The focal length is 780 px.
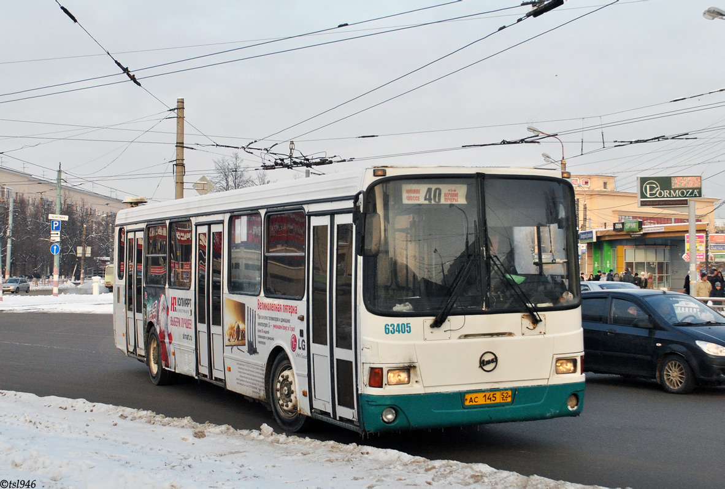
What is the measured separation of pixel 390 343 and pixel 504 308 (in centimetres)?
116

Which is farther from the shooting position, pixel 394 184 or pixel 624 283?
pixel 624 283

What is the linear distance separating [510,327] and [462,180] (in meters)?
1.45

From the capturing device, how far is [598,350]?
40.7 feet

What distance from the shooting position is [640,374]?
11812 mm

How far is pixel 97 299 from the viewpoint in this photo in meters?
43.3

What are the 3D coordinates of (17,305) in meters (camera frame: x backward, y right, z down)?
(-38.16, -16.87, 3.00)

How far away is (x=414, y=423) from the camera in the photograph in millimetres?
6965

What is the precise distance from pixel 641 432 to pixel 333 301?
378cm

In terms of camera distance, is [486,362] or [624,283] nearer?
[486,362]

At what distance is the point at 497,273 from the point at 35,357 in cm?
1257

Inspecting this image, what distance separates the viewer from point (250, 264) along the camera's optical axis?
375 inches

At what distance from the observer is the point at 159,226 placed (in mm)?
12664

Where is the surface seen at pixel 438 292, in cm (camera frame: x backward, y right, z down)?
(-707, 69, 44)

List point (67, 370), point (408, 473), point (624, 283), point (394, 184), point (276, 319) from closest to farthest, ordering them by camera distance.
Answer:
point (408, 473) → point (394, 184) → point (276, 319) → point (67, 370) → point (624, 283)

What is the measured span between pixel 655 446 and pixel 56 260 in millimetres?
37792

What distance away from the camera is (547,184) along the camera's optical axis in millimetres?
7703

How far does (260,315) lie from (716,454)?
5041 millimetres

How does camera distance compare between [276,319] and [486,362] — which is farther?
[276,319]

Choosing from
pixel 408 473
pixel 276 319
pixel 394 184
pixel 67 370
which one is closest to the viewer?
pixel 408 473

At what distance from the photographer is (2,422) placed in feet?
26.0

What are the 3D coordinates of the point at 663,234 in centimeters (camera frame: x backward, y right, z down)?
(-5209, 2012, -70)

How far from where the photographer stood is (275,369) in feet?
29.1
